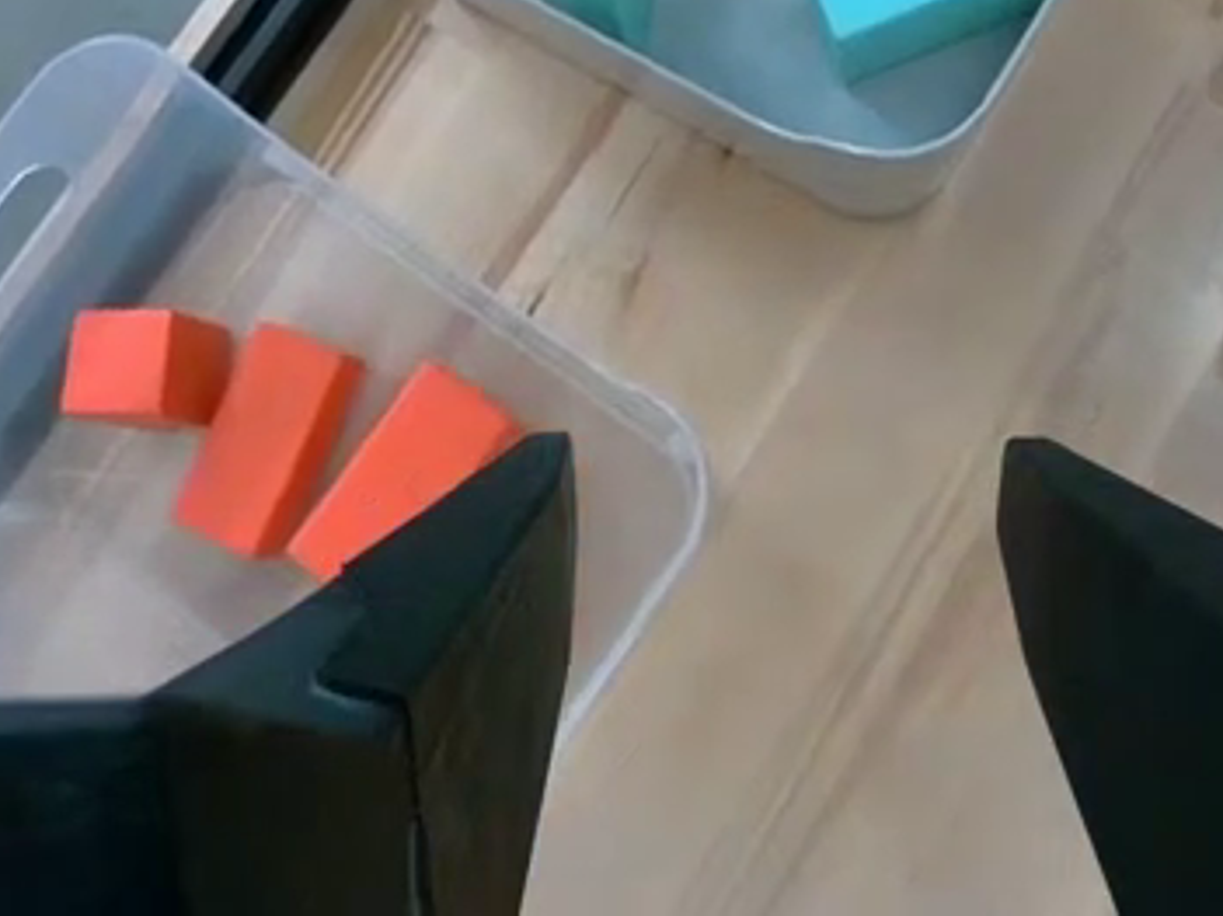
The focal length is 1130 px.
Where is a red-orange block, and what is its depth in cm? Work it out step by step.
Pixel: (447, 430)
Edges: (305, 565), (480, 390)
Span in the image = sqrt((480 - 305)**2 + (565 - 390)**2) = 247 px
True span ~ 6.3 cm
Depth = focal length * true span / span in the image = 1130 * 6.3 / 247 = 28.8 cm
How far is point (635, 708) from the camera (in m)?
0.302
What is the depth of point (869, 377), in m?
0.313
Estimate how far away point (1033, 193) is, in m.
0.319
